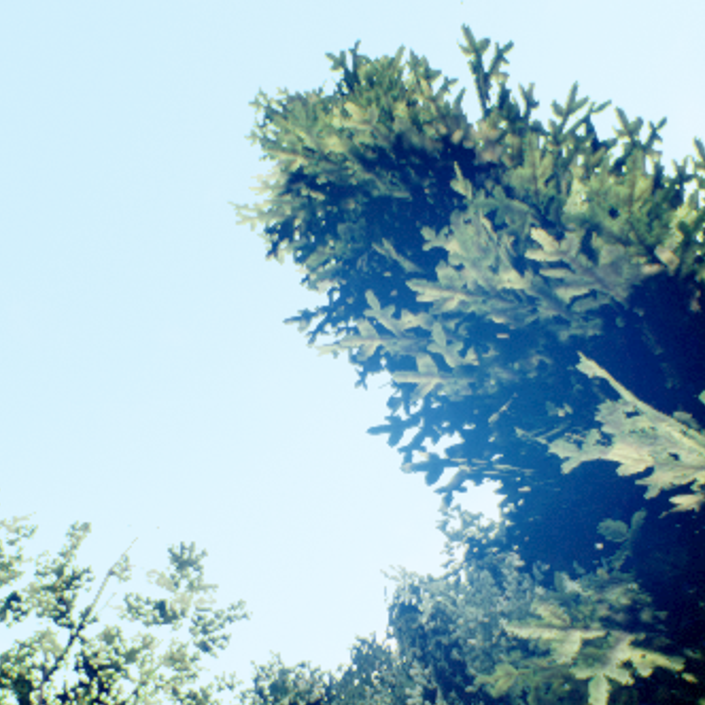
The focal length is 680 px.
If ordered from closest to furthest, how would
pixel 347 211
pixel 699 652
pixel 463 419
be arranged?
pixel 699 652, pixel 463 419, pixel 347 211

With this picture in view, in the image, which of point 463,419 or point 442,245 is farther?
point 442,245

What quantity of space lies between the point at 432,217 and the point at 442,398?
330 cm

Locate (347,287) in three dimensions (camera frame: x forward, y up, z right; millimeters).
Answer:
(14931, 1323, -90)

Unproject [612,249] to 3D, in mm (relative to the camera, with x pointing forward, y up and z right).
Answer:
(8044, 1166, 3030)

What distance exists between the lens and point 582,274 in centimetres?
830

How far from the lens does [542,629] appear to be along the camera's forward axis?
20.3ft

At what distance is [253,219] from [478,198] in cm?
703

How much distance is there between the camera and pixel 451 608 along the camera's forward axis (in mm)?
37342

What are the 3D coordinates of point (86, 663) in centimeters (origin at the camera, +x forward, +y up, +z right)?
(2160, -1030, -884)

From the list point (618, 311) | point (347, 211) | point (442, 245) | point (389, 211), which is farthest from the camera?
point (389, 211)

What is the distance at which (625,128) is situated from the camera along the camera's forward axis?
11.0 metres

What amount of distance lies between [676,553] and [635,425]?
1.32m

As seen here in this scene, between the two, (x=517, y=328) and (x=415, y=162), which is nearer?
(x=517, y=328)

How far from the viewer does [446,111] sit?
13118mm

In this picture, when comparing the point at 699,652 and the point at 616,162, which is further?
the point at 616,162

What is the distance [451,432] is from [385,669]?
4855 centimetres

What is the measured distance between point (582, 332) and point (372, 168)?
5292 millimetres

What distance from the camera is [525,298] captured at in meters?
9.79

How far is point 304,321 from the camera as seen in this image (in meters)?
14.8

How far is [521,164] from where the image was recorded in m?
12.3

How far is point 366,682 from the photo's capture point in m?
54.6

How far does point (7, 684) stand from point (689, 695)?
751 inches
